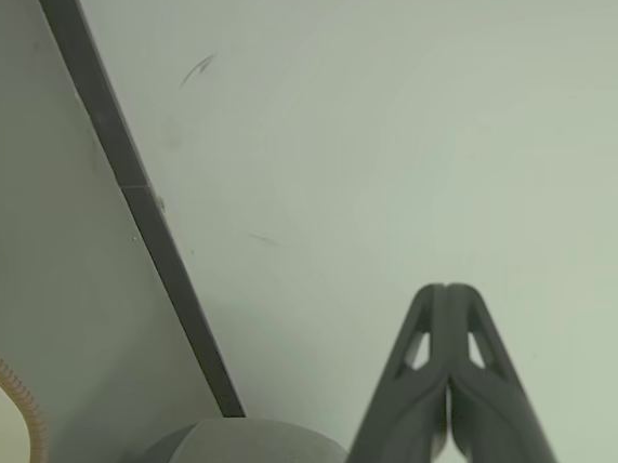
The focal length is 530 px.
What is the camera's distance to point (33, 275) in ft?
2.640

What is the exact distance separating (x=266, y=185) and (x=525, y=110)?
1.309 feet

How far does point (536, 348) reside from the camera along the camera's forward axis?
0.853 metres

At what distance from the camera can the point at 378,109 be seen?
752mm

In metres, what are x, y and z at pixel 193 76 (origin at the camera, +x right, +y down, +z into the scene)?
(-0.150, -0.212, 0.796)

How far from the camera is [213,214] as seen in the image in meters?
0.889

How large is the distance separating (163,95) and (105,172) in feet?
0.609

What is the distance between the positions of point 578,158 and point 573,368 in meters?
0.396

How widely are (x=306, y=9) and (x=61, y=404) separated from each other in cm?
64.1

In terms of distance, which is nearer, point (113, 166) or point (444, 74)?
point (444, 74)

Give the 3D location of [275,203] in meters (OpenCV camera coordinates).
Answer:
(-0.046, -0.042, 0.855)

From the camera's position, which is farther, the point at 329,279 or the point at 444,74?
the point at 329,279

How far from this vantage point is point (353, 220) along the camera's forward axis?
83.5 centimetres

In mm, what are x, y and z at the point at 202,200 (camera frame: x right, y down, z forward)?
(-154, -46, 880)

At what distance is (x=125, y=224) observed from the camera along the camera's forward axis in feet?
3.163

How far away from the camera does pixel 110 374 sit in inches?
35.93

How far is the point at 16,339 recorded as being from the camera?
76.9cm

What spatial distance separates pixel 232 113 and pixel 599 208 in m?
0.556

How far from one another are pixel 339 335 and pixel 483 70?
50.9 centimetres

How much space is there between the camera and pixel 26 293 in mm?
789
